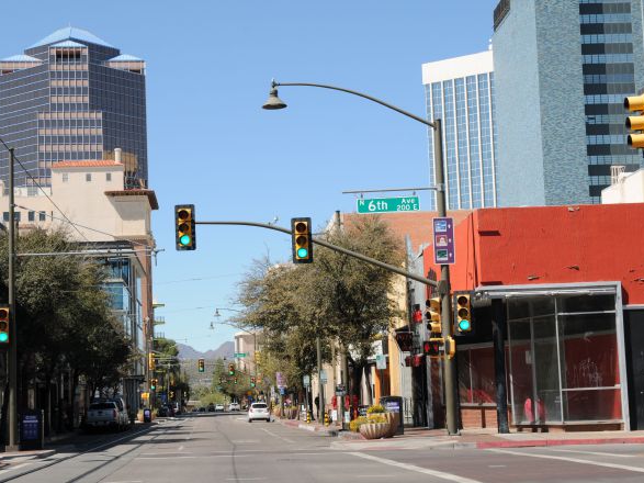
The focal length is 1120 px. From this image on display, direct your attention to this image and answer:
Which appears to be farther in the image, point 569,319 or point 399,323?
point 399,323

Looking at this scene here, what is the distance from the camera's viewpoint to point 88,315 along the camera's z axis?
163ft

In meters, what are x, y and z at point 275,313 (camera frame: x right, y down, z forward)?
(-2.21, 3.45, 53.91)

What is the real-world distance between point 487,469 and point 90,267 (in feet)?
115

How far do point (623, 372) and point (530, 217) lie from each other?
551 centimetres

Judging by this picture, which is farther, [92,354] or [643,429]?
[92,354]

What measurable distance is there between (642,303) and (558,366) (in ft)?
10.4

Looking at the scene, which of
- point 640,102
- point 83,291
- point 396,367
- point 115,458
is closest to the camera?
point 640,102

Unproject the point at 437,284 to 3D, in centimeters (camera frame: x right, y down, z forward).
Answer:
(328, 123, 3200)

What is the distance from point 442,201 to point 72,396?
42.6 m

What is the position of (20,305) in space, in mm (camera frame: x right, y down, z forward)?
(-11596, 2467, 42996)

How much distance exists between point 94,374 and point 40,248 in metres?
28.6

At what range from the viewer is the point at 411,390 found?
173ft

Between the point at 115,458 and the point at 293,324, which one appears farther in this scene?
the point at 293,324

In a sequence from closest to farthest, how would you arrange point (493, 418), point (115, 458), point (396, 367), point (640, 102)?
point (640, 102) → point (115, 458) → point (493, 418) → point (396, 367)

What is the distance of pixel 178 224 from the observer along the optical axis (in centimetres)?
2820

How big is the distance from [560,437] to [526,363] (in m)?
4.33

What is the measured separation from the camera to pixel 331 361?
2467 inches

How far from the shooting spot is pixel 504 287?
3465 centimetres

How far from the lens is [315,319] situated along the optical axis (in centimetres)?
4697

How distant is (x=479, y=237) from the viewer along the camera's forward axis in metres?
35.0

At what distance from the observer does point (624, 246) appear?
115 feet

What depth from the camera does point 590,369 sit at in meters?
34.9
